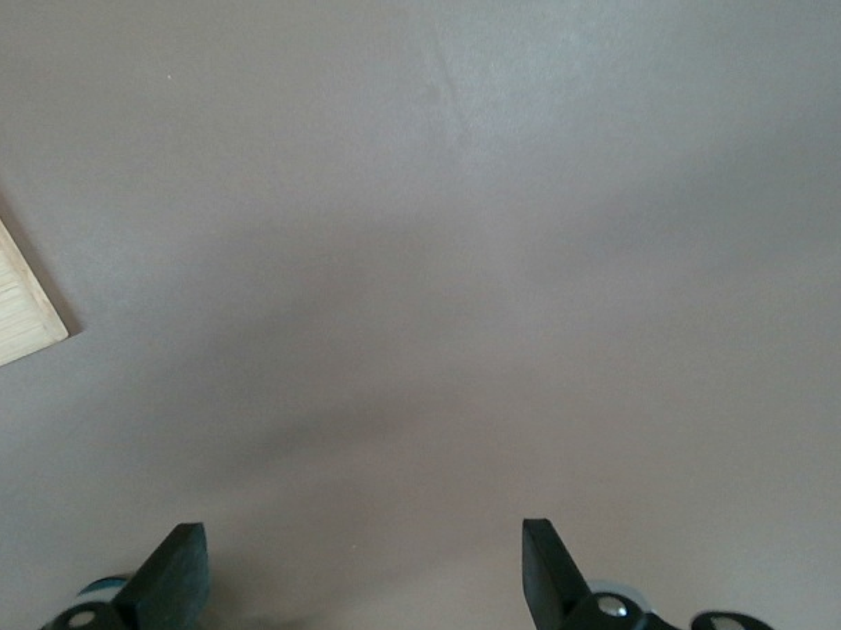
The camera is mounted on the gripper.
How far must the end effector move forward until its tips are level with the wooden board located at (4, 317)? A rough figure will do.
0.18 meters.
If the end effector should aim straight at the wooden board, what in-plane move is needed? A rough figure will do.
0.24 meters to the left, 0.05 meters up.
